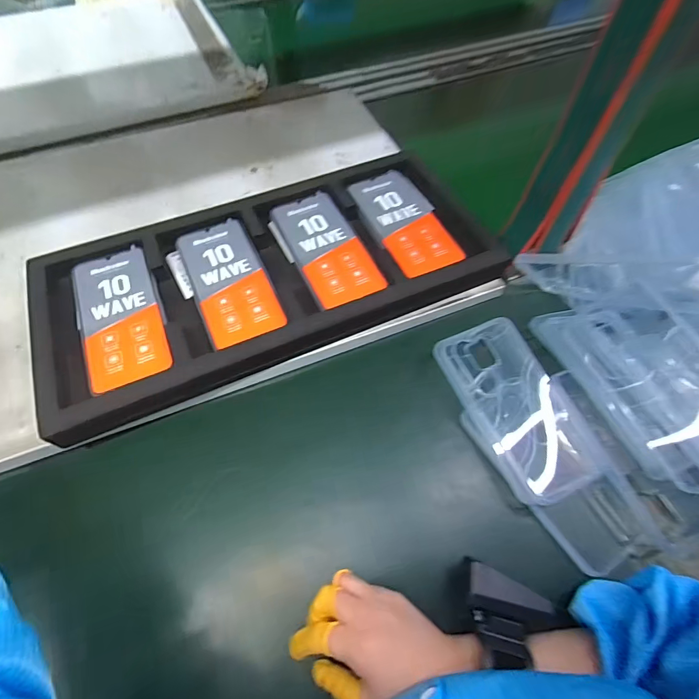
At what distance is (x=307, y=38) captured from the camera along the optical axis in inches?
40.41

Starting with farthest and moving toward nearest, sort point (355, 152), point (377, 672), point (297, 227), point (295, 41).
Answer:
1. point (295, 41)
2. point (355, 152)
3. point (297, 227)
4. point (377, 672)

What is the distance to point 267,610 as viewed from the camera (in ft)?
1.13

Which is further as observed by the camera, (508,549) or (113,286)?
(113,286)

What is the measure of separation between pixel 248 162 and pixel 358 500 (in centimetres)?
48.6

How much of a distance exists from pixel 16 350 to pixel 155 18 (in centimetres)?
78.4

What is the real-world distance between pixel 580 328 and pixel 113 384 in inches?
18.06

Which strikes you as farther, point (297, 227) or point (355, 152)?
point (355, 152)

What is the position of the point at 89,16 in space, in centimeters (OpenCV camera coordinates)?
(-53.3, -68.5, 82.7)

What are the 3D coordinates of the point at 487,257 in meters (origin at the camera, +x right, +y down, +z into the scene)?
(0.148, -0.098, 0.430)

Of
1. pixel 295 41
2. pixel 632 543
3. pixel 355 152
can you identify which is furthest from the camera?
pixel 295 41

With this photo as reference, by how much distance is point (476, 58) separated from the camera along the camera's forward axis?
76.0 cm

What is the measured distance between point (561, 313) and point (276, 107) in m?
0.54

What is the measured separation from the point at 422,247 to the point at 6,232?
1.700 feet

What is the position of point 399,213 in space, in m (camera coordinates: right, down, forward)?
(0.061, -0.165, 0.488)

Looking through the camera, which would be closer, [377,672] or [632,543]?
[377,672]

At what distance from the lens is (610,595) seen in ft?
0.99

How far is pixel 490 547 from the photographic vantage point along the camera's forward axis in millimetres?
350

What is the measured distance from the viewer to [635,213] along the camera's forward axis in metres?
0.46

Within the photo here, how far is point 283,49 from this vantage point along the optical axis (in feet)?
3.41

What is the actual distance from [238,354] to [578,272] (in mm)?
411

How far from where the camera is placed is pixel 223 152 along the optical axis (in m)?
0.59

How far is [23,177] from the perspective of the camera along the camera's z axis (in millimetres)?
555
